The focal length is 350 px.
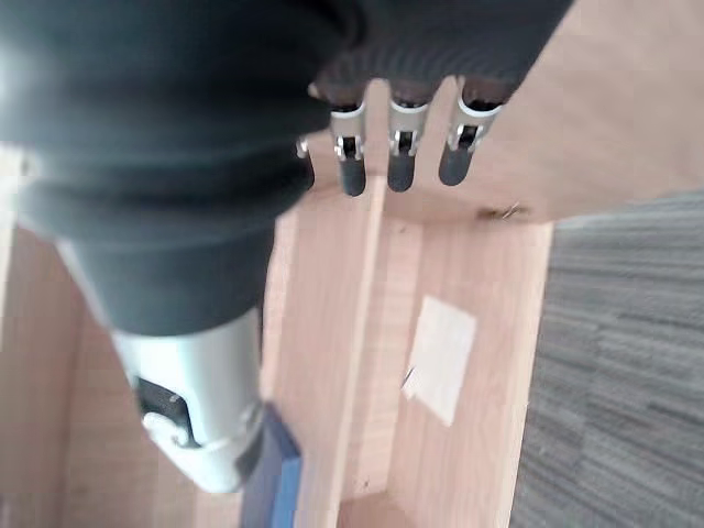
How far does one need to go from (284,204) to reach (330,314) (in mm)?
506

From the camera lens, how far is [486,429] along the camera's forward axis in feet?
2.436

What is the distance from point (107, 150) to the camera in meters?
0.047

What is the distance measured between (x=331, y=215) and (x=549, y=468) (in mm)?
636

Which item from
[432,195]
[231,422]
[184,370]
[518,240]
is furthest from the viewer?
[518,240]

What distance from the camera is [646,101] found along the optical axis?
31.5 cm

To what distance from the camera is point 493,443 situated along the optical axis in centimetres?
72.9

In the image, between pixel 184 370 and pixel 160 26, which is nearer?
pixel 160 26

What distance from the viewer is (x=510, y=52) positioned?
2.65 inches

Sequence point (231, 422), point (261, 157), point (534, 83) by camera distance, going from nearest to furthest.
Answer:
point (261, 157), point (231, 422), point (534, 83)

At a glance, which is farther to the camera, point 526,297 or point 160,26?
point 526,297

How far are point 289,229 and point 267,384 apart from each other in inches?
13.04

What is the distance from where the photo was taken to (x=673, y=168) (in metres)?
0.426

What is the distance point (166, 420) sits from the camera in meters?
0.103

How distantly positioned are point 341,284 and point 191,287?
48.1cm

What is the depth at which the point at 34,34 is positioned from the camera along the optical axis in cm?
3.8

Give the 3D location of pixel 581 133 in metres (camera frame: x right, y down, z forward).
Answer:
(0.262, -0.158, 0.372)

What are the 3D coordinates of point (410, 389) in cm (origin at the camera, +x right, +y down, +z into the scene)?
(19.9, 27.9, 91.0)

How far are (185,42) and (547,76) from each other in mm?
350

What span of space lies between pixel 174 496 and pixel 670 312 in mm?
981

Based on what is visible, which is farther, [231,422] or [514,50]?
[231,422]

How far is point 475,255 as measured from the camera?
31.70 inches

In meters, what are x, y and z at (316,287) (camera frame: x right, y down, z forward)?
(-0.032, 0.009, 0.617)
